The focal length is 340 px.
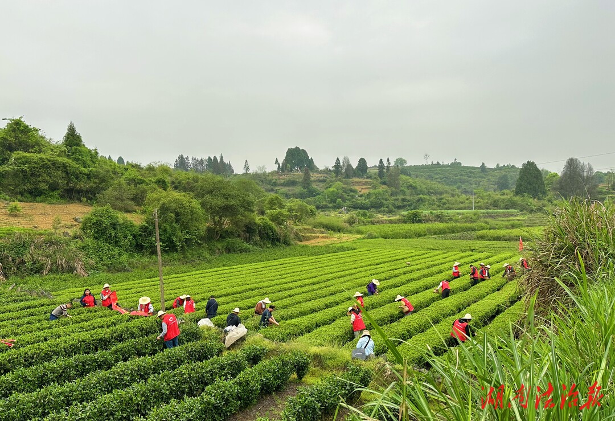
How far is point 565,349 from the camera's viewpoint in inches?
140

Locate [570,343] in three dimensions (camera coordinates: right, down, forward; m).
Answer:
(2.92, 1.48, 3.83)

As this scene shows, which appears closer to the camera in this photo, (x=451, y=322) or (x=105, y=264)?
(x=451, y=322)

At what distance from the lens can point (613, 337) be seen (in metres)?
3.48

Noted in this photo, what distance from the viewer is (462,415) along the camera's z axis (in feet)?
7.75

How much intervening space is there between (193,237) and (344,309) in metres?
22.3

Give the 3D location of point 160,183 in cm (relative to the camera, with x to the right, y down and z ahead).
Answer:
(-2137, -397, 5000)

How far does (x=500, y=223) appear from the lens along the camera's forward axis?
63.1 metres

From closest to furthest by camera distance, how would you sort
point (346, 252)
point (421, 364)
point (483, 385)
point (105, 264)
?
1. point (483, 385)
2. point (421, 364)
3. point (105, 264)
4. point (346, 252)

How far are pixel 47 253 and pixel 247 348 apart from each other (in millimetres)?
22494

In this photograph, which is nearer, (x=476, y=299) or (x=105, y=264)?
(x=476, y=299)

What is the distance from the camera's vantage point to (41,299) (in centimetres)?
1800

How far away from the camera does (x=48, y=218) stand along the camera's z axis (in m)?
32.3

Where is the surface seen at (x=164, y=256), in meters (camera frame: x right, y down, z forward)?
(-12.97, 4.20, 31.33)

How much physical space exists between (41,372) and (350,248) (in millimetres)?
36922

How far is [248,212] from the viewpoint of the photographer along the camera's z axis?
39.8 metres

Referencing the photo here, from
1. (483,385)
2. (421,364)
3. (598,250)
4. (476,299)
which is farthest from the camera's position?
(476,299)

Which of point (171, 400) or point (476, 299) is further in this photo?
point (476, 299)

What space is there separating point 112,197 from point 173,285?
23.1 m

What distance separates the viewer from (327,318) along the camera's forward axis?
1464 cm

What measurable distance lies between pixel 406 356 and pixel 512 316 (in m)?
6.53

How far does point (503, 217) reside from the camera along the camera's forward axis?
244 ft

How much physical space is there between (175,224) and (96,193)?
19.2m
